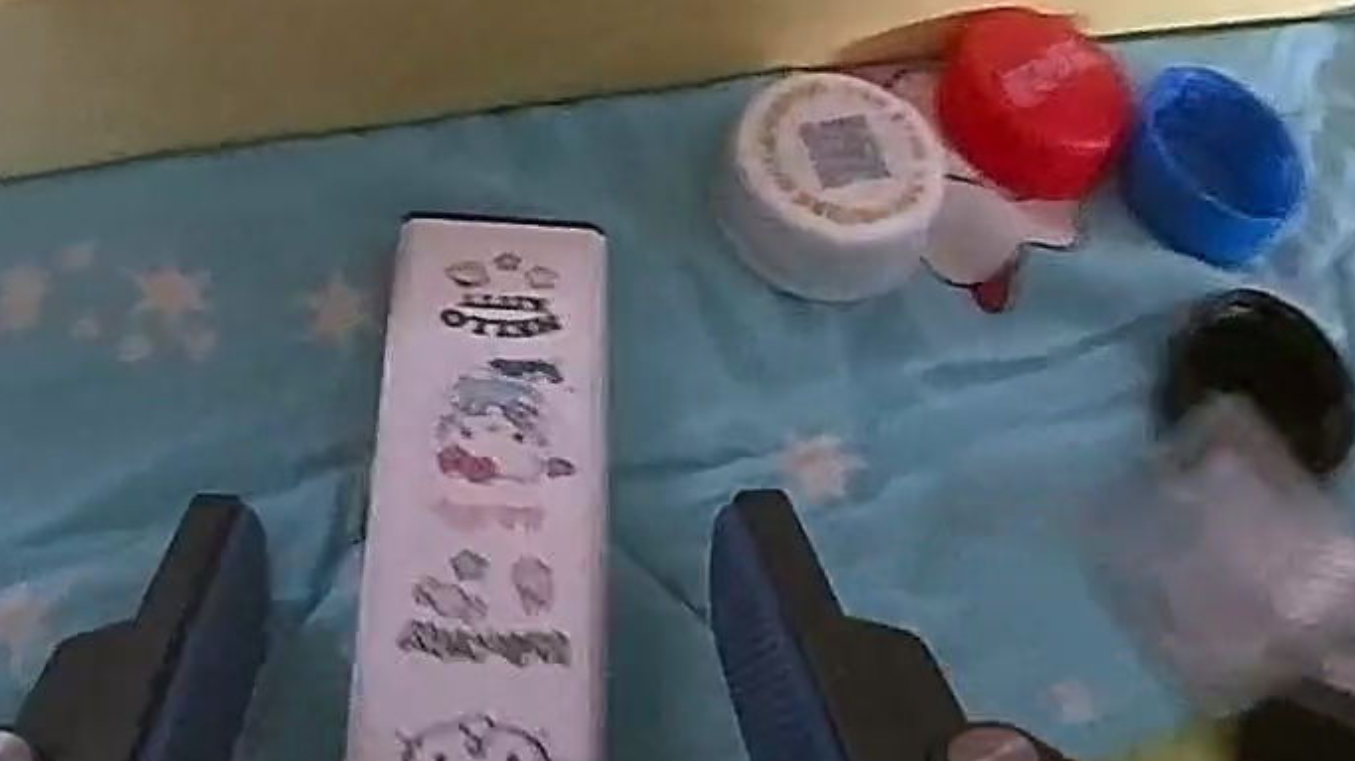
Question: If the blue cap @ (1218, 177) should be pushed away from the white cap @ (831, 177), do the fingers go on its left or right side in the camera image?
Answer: Left.

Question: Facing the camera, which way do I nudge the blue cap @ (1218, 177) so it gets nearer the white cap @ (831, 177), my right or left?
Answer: Right.

